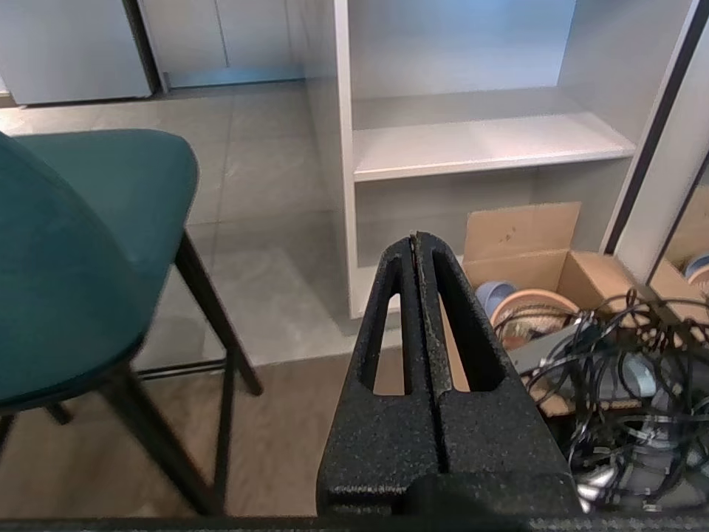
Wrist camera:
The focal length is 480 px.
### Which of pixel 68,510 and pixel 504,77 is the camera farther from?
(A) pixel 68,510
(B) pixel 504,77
B

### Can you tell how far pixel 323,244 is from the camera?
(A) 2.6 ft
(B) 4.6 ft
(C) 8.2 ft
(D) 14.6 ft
B

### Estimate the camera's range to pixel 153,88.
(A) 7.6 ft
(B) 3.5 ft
A

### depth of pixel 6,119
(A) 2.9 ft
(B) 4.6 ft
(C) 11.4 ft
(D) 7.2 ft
D

